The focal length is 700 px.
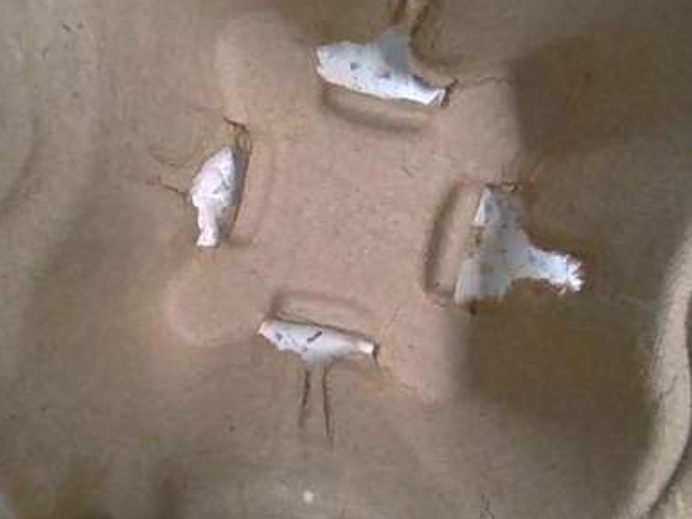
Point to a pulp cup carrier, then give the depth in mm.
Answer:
[389, 250], 126 mm

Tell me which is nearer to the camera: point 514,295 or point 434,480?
point 434,480

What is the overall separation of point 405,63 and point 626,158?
40 mm

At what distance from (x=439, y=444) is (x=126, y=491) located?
0.151 ft

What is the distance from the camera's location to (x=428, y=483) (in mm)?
93

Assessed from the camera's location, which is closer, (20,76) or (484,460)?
(20,76)

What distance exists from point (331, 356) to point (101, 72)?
0.063 m

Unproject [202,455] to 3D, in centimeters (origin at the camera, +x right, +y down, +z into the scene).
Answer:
(-1.9, 2.5, 8.7)

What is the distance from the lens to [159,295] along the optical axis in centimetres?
11.2

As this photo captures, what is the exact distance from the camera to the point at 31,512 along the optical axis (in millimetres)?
79

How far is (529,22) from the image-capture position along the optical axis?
10.7 cm

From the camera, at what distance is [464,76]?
0.405 ft

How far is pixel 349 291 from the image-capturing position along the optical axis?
4.97 inches

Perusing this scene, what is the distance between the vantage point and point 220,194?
123 millimetres

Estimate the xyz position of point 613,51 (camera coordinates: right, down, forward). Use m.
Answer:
(0.037, -0.029, 0.105)

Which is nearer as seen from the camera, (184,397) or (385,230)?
(184,397)

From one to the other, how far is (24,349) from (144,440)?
20 millimetres

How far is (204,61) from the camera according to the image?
0.362 ft
